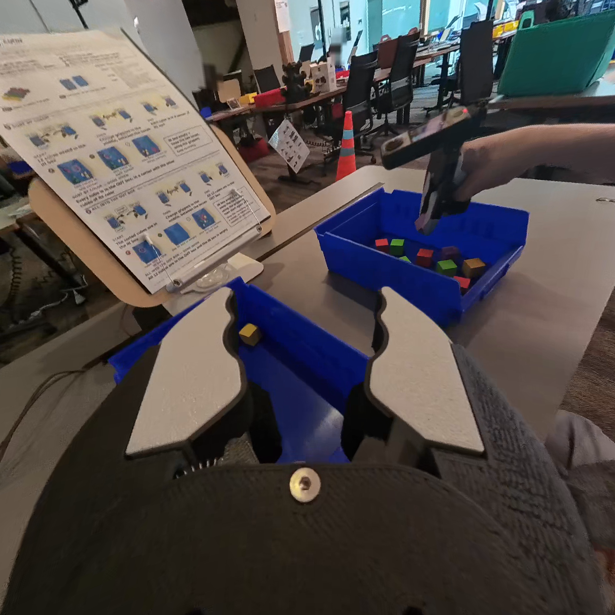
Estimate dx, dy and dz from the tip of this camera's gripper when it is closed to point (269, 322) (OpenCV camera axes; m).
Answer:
(-0.060, 0.033, 0.268)

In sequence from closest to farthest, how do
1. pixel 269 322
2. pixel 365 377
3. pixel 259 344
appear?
pixel 365 377, pixel 269 322, pixel 259 344

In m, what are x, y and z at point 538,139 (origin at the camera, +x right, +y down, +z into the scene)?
(0.273, -0.199, 0.305)

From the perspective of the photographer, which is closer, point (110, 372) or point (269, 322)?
point (269, 322)

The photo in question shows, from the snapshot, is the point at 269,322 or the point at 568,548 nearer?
the point at 568,548

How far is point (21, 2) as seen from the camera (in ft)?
12.126

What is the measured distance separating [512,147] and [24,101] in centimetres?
67.2

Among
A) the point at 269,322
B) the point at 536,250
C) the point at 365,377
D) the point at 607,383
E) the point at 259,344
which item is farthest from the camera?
the point at 607,383

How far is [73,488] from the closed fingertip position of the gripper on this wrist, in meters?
0.113

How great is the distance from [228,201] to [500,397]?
1.751 ft

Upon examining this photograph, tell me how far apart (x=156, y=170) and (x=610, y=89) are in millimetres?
1989

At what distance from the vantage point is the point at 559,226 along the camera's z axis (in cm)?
52.1

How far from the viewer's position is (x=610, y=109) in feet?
3.951

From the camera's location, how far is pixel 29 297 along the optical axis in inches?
87.28

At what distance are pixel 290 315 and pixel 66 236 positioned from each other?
0.341 m

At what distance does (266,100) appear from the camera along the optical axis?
107.37 inches

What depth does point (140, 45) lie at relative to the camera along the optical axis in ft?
15.500

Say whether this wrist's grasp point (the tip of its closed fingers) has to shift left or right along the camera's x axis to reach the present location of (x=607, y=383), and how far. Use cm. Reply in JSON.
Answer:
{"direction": "right", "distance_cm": 110.9}

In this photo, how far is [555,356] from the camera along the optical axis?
0.334 metres

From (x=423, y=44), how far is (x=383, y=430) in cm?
669.6

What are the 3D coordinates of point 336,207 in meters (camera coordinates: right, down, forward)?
(0.089, -0.305, 0.784)

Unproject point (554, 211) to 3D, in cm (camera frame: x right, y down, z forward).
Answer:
(53.8, -20.9, 56.1)

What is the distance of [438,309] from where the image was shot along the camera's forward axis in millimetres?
380

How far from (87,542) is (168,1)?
7852mm

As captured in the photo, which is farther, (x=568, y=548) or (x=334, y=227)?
(x=334, y=227)

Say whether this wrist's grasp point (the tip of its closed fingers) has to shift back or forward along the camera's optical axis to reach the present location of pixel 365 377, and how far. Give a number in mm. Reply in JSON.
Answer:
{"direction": "back", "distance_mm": 66}

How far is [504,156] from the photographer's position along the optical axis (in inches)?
12.88
